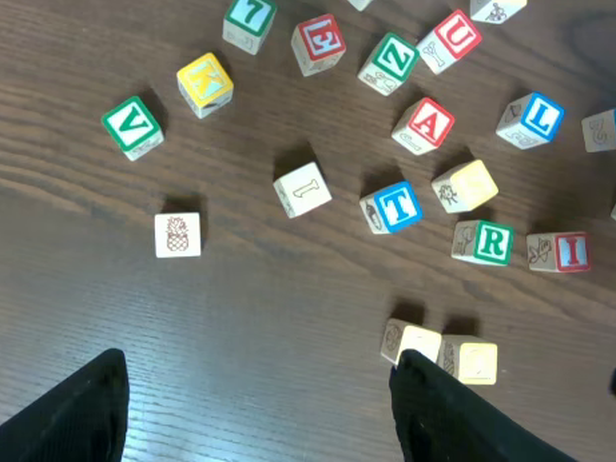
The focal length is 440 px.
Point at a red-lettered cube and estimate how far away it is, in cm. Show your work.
Location: (424, 126)
Opposite edges: (409, 148), (438, 105)
Span in pixels = √((438 − 409)² + (148 − 105)²) = 52 px
Physical span ≈ 3.8 cm
Depth = focal length × physical span ÷ span in pixels = 440 × 3.8 ÷ 52 = 32.2 cm
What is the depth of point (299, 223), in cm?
34.0
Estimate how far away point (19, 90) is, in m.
0.32
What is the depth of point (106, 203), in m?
0.32
